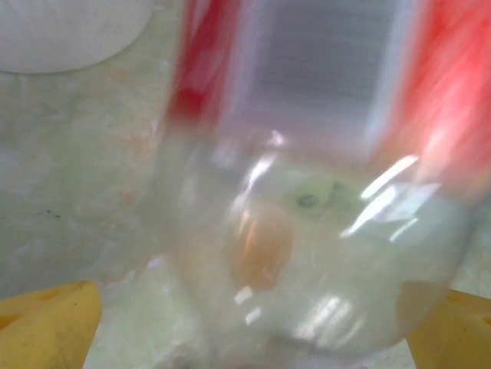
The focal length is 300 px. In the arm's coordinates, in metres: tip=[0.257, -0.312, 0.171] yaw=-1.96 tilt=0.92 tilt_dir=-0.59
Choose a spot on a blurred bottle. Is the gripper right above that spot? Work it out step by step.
Blurred bottle: at (307, 231)
Spot straight below the gripper: (197, 293)
Error right in the picture ≈ 0.093 m
Error up in the picture ≈ 0.054 m
Picture right, in the arm's axes = (cos(yaw), sin(yaw)) = (cos(-1.96), sin(-1.96)) = (-0.379, -0.925)
Picture up, in the arm's axes = (-sin(yaw), cos(yaw)) = (0.925, -0.379)
Move = error right · picture right + error up · picture up = 0.093 · (-0.379, -0.925) + 0.054 · (0.925, -0.379) = (0.015, -0.106) m
Target = tip + move = (0.257, -0.312) + (0.015, -0.106) = (0.272, -0.418) m
Distance to move = √(0.015² + (-0.106)²) = 0.107 m
Lined up (within 0.02 m)? 0.107 ≥ 0.02, so no
